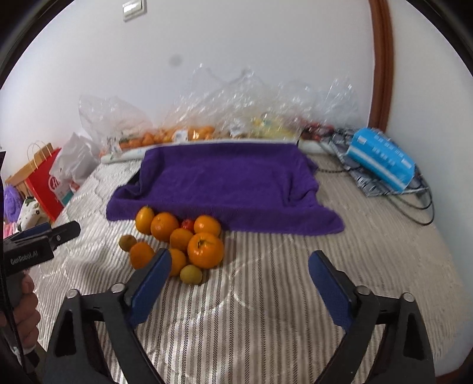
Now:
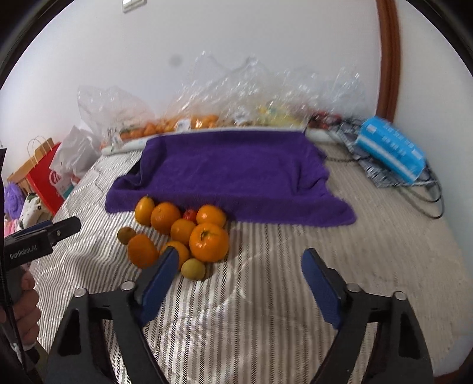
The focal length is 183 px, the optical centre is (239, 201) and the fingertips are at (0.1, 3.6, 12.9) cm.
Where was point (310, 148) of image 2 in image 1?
[302, 160]
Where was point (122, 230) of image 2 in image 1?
[123, 238]
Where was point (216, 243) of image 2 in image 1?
[212, 251]
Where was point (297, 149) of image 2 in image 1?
[290, 161]
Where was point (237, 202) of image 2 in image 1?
[231, 213]
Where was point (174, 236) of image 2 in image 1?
[173, 243]
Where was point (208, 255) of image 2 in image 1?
[205, 262]
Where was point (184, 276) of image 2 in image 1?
[183, 280]
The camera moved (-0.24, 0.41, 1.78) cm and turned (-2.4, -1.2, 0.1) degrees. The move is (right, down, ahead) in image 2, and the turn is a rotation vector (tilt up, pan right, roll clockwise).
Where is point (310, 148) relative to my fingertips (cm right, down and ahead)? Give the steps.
Same point in image 1: (302, 160)
Lens distortion: small
Without the rotation = (302, 160) rotated by (2.4, 1.2, -0.1) degrees = (307, 151)
Parallax in x = 307 − 310 = -3 px, too small to triangulate
Estimated depth ≈ 29.2 cm
Right of the camera ≈ 12.3 cm
Down from the camera ≈ -9.2 cm
From the fingertips = (right, down, depth) − fingertips = (12.3, -9.2, 29.2) − (0.1, 3.6, 12.9) = (12.2, -12.8, 16.3) cm
If I closed now, would that point be between the fingertips? no
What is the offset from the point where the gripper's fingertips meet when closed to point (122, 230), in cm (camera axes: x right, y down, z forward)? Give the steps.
Same point in image 1: (123, 238)
Lens distortion: too large to triangulate
Estimated depth ≈ 20.8 cm
Right of the camera ≈ -15.9 cm
Down from the camera ≈ 4.0 cm
From the fingertips = (right, down, depth) − fingertips = (-15.9, 4.0, 20.8) − (0.1, 3.6, 12.9) = (-16.0, 0.4, 7.9) cm
If I closed now, would that point be between the fingertips? no
